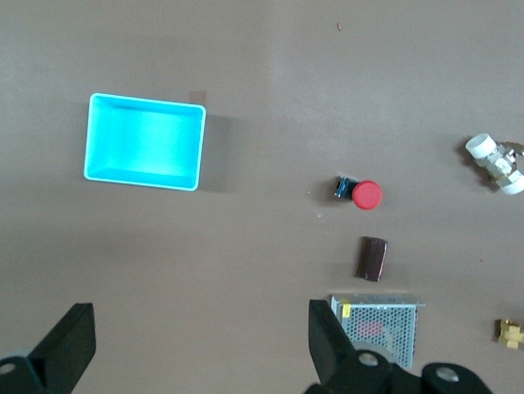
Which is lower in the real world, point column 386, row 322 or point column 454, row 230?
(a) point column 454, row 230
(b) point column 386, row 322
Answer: (a)
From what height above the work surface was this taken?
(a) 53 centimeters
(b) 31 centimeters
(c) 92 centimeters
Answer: (a)
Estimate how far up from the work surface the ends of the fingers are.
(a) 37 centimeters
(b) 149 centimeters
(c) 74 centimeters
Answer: (a)
